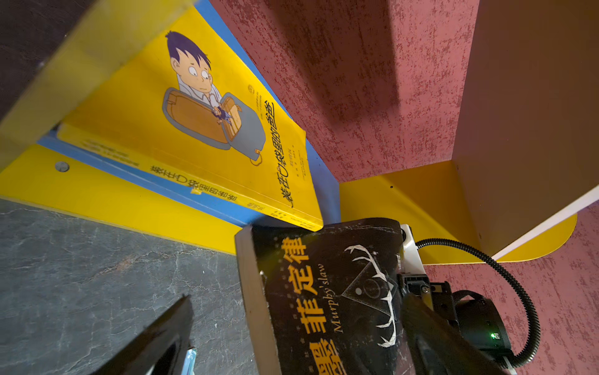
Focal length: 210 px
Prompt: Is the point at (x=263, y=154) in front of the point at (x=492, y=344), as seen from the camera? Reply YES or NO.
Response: YES

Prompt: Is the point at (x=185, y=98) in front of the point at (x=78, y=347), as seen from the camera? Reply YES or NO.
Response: YES

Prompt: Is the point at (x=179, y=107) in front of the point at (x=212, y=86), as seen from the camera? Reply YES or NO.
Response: YES

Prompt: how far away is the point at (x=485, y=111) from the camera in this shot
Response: 10.0 inches

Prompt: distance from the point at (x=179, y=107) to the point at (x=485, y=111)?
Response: 12.9 inches

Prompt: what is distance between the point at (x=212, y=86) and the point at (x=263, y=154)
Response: 2.7 inches

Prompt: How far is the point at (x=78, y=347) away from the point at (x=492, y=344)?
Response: 18.3 inches

